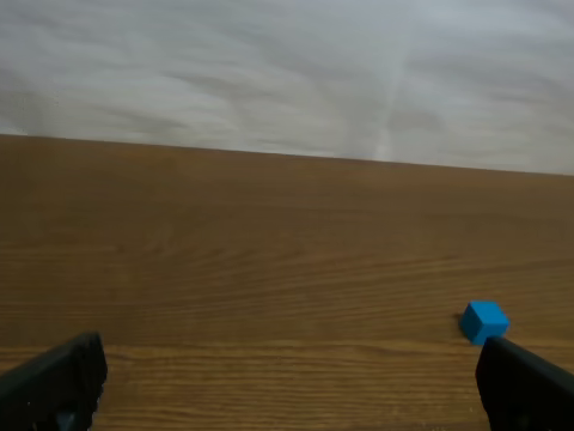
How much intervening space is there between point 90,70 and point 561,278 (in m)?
0.66

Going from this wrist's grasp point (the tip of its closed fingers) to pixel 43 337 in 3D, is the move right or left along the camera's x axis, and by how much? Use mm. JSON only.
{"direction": "left", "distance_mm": 186}

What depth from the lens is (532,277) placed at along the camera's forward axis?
0.44 m

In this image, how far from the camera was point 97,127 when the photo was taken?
1.916 ft

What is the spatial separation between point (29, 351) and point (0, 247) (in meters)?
0.14

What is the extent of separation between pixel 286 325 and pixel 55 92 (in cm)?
47.6

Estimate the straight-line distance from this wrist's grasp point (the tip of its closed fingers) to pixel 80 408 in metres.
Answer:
0.05

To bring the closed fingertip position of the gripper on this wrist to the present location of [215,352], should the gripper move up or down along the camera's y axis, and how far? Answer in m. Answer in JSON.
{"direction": "down", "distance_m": 0.071}

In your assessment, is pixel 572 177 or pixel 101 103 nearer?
pixel 101 103

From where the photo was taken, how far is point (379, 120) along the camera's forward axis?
2.083ft

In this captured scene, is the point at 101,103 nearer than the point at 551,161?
Yes

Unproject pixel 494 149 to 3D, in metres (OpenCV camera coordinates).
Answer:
(0.370, -0.118, 0.689)

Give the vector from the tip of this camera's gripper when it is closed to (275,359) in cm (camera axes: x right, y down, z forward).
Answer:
(-0.9, 7.7, 20.7)

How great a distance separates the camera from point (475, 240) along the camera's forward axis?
497 mm

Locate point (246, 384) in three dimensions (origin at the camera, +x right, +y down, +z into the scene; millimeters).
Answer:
(-29, 124, 282)

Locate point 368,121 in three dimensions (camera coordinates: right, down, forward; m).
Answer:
(0.134, -0.153, 0.634)

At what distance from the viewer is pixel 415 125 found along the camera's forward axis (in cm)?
64.6

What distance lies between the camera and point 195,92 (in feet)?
1.89

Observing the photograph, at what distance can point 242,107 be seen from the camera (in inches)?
23.50

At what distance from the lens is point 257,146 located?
0.64 meters

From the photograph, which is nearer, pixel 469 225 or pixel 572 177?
pixel 469 225

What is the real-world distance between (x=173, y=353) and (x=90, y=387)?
8.52 inches

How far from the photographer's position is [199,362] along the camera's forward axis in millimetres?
293

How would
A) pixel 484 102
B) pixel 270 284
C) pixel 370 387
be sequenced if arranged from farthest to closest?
1. pixel 484 102
2. pixel 270 284
3. pixel 370 387

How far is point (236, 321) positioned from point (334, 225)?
19.7 centimetres

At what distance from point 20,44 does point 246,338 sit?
495 mm

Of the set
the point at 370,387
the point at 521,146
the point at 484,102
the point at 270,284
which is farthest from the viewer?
the point at 521,146
